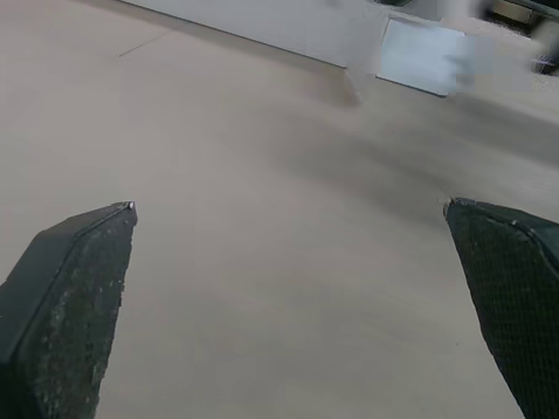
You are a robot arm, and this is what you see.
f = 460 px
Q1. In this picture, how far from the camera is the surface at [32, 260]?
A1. 6.7 cm

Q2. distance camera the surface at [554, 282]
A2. 6.7 cm

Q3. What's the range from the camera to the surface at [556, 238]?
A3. 7.3 cm

